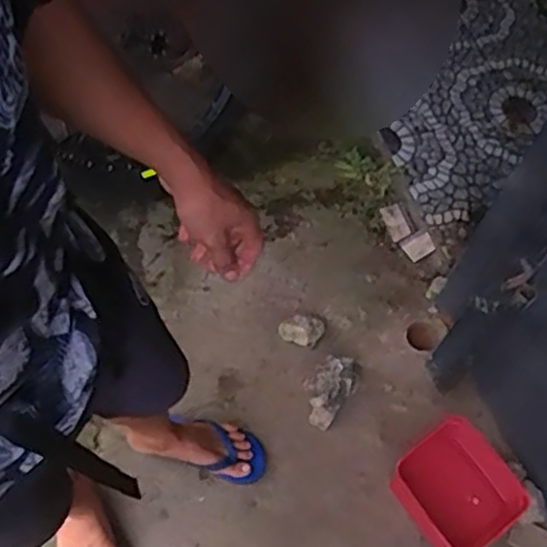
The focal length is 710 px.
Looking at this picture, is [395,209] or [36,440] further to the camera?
[395,209]

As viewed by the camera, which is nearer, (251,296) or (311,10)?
(251,296)

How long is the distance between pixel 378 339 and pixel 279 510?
414 millimetres

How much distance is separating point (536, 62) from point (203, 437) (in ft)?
4.14

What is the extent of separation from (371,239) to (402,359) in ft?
0.97

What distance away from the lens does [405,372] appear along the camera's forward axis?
1473 mm

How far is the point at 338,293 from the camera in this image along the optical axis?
156.1cm

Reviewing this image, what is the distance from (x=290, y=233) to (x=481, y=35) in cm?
74.8

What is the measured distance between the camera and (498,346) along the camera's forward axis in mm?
1316

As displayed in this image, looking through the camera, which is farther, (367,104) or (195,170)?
(367,104)

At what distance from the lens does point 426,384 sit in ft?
4.79

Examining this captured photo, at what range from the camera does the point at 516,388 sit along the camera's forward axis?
4.281 ft

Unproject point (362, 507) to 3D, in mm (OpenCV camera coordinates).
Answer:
(173, 457, 1357)

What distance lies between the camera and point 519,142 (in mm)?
1731

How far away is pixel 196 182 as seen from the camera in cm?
65.1

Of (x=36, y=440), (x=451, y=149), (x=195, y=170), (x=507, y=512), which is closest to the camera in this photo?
(x=36, y=440)

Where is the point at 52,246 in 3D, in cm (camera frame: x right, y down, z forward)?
(-14.5, -1.7, 47.9)

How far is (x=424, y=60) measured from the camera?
1.83 metres

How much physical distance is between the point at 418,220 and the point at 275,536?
2.467 ft

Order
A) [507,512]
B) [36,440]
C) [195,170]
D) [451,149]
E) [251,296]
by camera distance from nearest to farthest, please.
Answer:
[36,440]
[195,170]
[507,512]
[251,296]
[451,149]

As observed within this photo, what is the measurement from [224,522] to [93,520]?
238mm

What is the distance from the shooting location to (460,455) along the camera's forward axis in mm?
1337

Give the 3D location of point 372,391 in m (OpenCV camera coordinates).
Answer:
(0.207, 0.245, 1.465)
